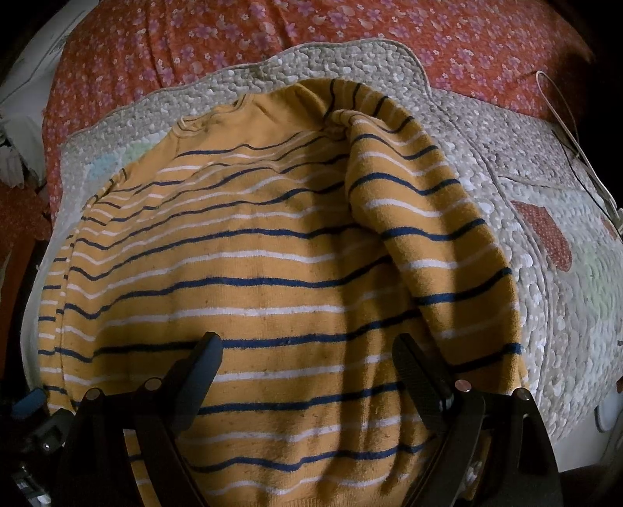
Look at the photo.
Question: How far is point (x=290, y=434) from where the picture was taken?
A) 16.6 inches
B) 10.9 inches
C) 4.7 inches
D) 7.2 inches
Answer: C

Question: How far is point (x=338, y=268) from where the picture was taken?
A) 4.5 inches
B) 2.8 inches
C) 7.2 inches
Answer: C

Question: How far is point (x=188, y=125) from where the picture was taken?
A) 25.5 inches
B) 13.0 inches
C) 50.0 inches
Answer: B

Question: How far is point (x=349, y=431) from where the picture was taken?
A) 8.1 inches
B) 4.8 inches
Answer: B

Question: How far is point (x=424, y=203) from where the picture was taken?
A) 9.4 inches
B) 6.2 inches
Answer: B

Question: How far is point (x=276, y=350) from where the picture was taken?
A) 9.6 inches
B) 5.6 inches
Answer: B

